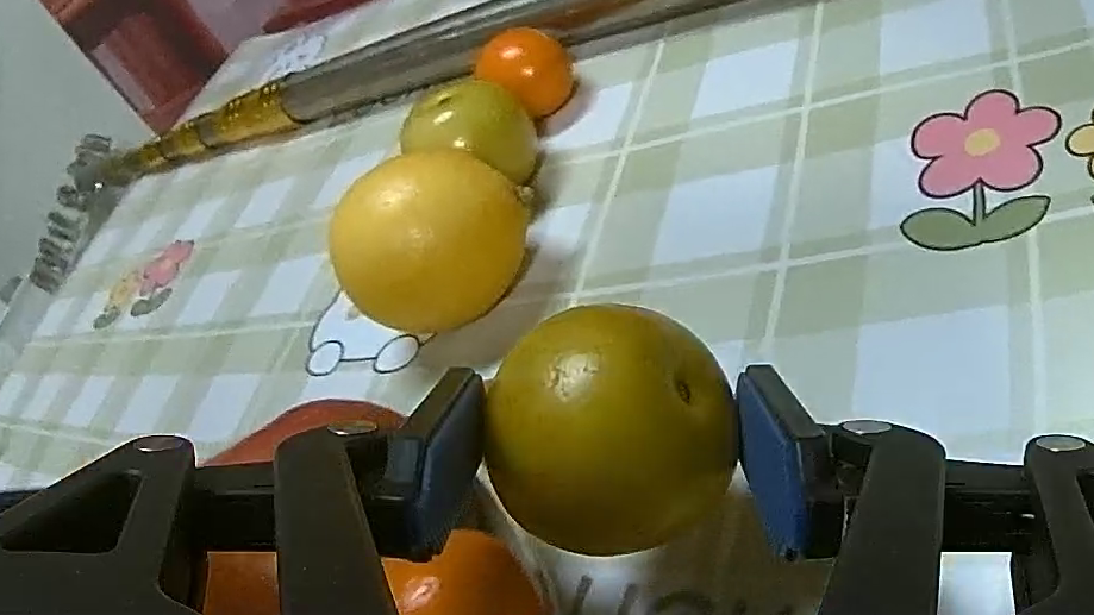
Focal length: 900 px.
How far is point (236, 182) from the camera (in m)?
0.476
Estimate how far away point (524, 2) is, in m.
0.375
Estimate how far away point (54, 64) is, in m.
1.250
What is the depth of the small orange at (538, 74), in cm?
35.6
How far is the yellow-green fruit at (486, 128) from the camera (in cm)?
31.8
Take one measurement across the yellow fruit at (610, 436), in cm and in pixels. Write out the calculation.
Physical size ≈ 3.8 cm
Opposite edges: (610, 306), (610, 554)
Size in pixels = 554 − 306 = 248 px
